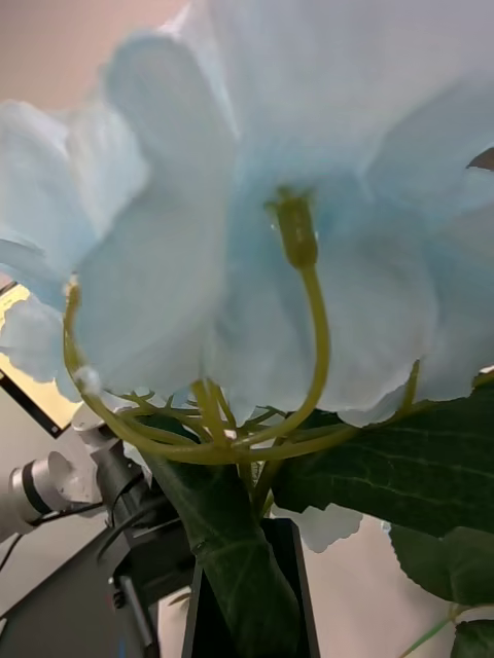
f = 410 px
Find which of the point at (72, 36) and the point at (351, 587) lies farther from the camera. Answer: the point at (72, 36)
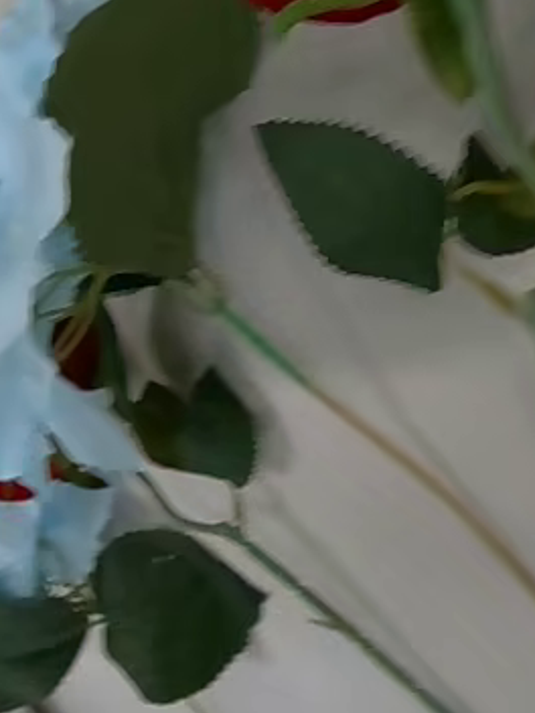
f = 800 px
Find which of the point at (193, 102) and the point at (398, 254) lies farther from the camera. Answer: the point at (193, 102)
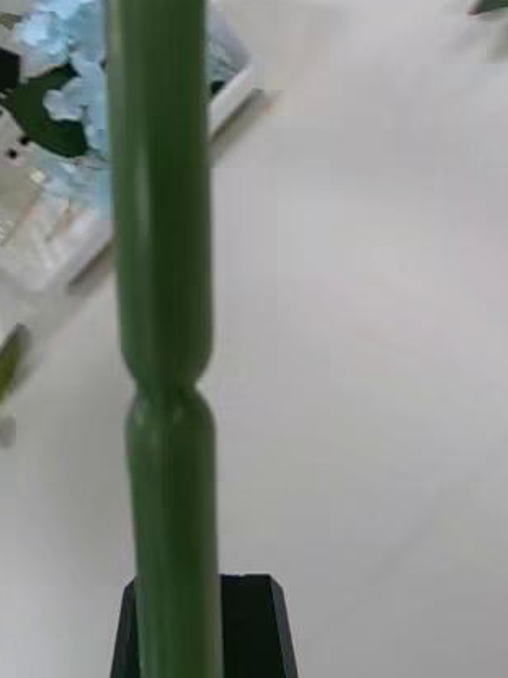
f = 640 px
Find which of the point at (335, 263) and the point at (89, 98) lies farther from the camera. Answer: the point at (89, 98)
